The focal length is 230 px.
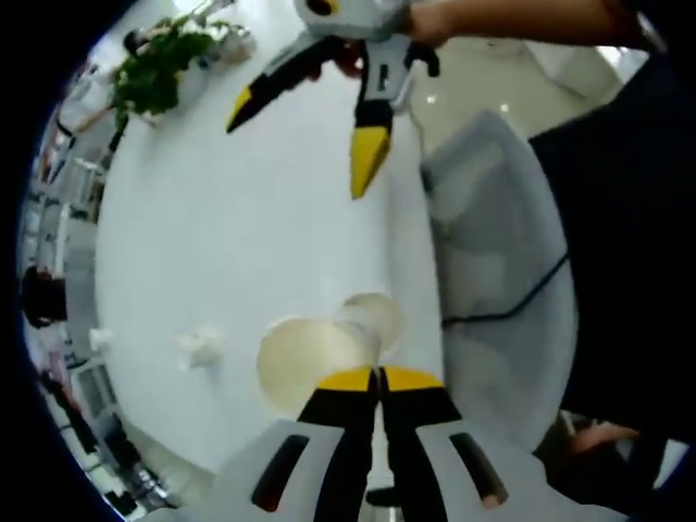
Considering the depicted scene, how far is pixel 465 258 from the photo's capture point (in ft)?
1.036

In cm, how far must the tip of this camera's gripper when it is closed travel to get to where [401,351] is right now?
21.3

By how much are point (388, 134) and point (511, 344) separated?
0.268 meters

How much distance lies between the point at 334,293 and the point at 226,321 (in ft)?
0.672

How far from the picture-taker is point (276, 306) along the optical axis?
0.332m

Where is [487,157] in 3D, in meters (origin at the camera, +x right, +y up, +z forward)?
(0.145, 0.139, 0.243)

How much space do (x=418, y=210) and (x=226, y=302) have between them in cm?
34.7

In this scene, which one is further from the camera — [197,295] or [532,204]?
[197,295]

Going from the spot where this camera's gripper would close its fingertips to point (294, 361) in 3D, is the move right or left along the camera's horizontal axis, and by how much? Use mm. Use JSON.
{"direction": "left", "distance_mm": 35}

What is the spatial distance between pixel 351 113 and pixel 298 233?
0.232 meters

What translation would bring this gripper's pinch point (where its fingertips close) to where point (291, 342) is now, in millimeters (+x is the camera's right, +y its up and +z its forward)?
(-36, 15, -22)

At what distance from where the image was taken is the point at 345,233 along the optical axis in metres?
0.332

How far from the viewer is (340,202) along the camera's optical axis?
1.100 ft

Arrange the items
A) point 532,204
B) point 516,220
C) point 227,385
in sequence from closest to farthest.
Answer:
point 532,204 < point 516,220 < point 227,385

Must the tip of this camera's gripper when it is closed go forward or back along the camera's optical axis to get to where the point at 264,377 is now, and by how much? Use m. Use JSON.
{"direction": "back", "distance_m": 0.022}

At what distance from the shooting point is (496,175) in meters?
0.242

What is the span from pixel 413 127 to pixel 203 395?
0.657 m

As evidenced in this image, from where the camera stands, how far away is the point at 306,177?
34.0 centimetres

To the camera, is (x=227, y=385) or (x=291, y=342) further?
(x=227, y=385)

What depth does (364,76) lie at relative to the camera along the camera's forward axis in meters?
0.120

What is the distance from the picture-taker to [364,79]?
121 millimetres

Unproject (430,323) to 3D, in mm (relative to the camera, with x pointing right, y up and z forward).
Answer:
(83, -80, 320)

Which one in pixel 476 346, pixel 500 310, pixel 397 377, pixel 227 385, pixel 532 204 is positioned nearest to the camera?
pixel 397 377

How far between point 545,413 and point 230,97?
82.0 cm

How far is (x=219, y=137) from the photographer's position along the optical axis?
35.8 cm

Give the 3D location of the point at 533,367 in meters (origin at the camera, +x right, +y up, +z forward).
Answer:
(0.188, -0.116, 0.205)

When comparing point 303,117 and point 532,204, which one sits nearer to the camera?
point 532,204
